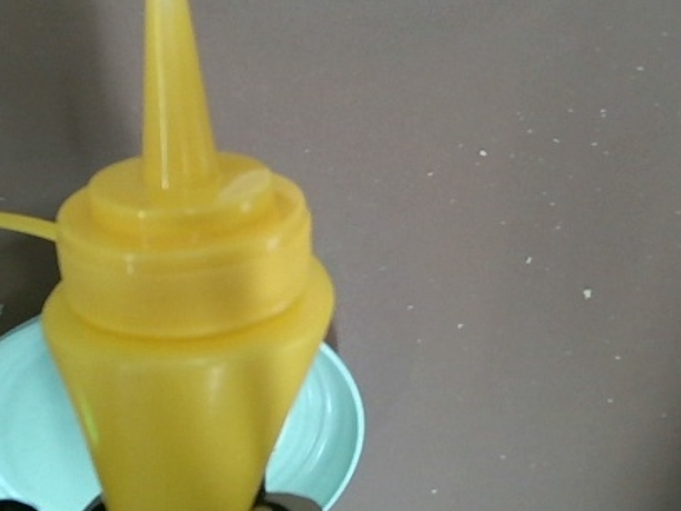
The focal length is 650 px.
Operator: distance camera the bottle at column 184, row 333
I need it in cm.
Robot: 9.8
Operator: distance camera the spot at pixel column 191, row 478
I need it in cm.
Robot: 10.0
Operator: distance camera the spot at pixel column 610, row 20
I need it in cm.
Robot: 26.2
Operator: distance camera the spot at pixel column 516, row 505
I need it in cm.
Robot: 44.5
